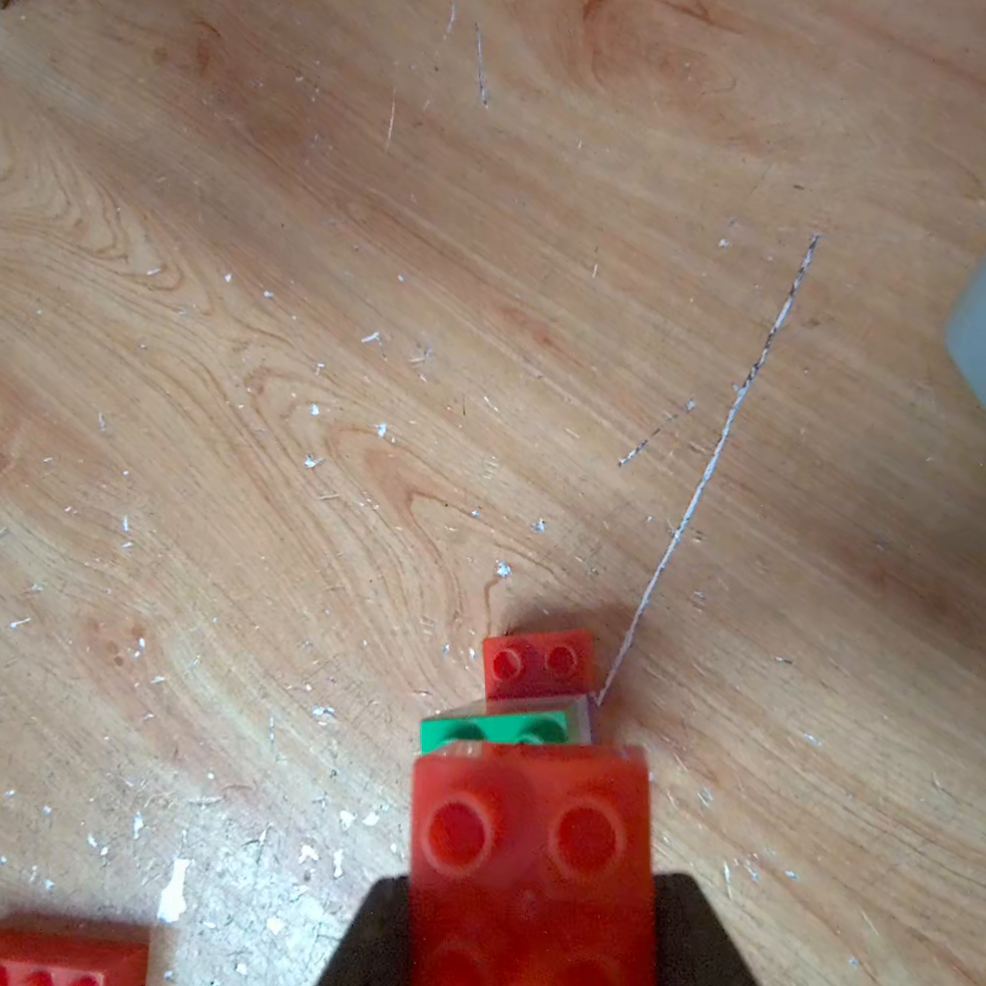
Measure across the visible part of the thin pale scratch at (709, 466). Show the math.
True span ≈ 16.2 cm
Edges: (598, 705), (818, 234)
Apparent span = √((818 − 598)² + (705 − 234)²) = 520 px
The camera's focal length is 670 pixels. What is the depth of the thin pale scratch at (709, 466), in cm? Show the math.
Distance from the camera = focal length × true span ÷ apparent span = 670 × 16.2 ÷ 520 = 20.9 cm
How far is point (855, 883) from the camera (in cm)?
19.4
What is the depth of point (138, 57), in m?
0.286
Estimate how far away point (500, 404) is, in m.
0.234
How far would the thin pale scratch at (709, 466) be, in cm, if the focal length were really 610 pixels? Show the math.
Distance from the camera = focal length × true span ÷ apparent span = 610 × 16.2 ÷ 520 = 19.0 cm
